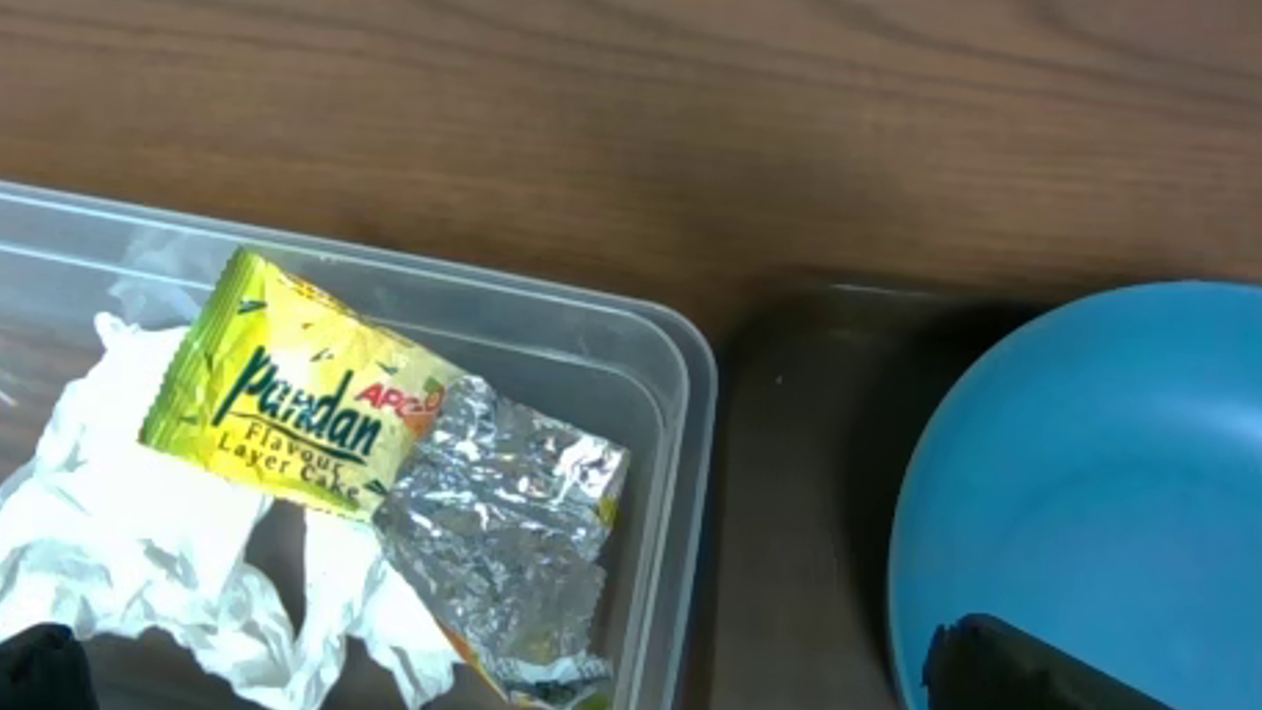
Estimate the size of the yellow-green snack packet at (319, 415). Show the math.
True size ≈ 6.3 cm
Endpoints: (186, 341), (398, 460)
Size in pixels = √((398 - 186)² + (460 - 341)²) = 243 px
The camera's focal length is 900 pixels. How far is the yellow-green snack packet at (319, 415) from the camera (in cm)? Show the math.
Depth = focal length × true size / size in pixels = 900 × 6.3 / 243 = 23.3 cm
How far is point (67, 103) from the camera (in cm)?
38.3
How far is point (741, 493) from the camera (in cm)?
29.7
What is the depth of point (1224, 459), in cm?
28.7
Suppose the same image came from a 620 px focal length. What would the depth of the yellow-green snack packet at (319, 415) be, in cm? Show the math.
Depth = focal length × true size / size in pixels = 620 × 6.3 / 243 = 16.1 cm
